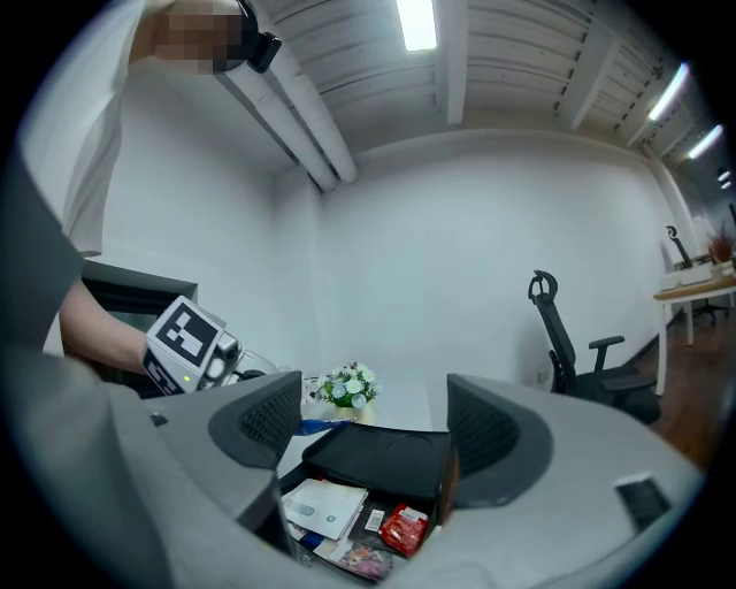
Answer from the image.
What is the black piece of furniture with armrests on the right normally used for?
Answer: Sitting on
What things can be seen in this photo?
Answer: There is a person's arm, a handheld device with a black and white marker, a bunch of flowers, a black case with packets in it, an office chair, a table and ceiling lights.
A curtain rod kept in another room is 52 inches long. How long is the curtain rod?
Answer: 52 inches
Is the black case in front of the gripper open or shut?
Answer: The black case is open.
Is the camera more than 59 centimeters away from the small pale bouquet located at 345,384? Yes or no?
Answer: no
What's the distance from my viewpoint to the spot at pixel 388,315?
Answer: 124.7 centimeters
